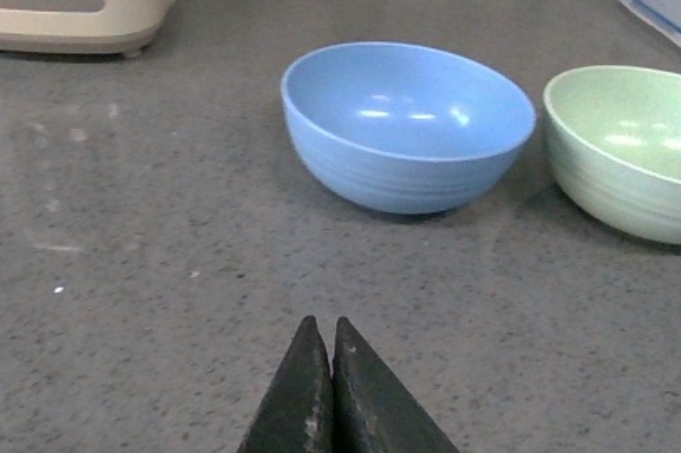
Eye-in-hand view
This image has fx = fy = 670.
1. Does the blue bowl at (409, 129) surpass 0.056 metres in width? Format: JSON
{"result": true}
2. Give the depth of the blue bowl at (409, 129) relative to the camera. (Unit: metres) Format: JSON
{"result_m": 0.404}
